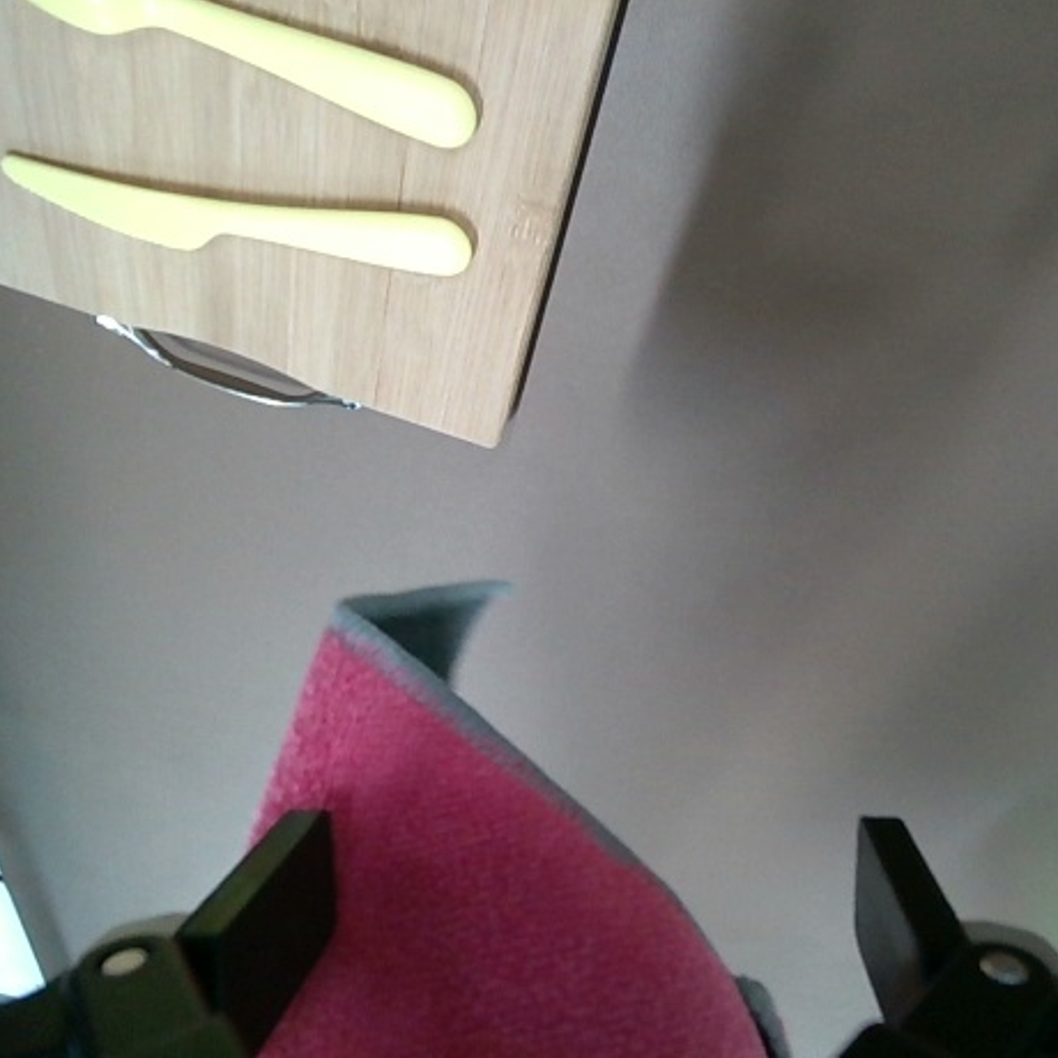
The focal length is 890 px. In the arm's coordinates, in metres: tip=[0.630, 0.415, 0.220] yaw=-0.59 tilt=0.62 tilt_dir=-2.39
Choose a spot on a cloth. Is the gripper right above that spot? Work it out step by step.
Cloth: at (497, 921)
Where the gripper would land: (719, 282)
Error right in the picture ≈ -0.013 m
Error up in the picture ≈ 0.010 m (measured parallel to the ground, though from here the point appears below the landing spot)
Picture right, in the arm's axes = (cos(yaw), sin(yaw)) = (cos(-0.59), sin(-0.59)) = (0.831, -0.556)
Picture up, in the arm's axes = (-sin(yaw), cos(yaw)) = (0.556, 0.831)
Move = error right * picture right + error up * picture up = -0.013 * (0.831, -0.556) + 0.010 * (0.556, 0.831) = (-0.005, 0.016) m
New position = tip + move = (0.630, 0.415) + (-0.005, 0.016) = (0.625, 0.431) m
Distance to move = sqrt((-0.005)^2 + 0.016^2) = 0.017 m
Lined up (within 0.02 m)? 0.017 < 0.02, so yes
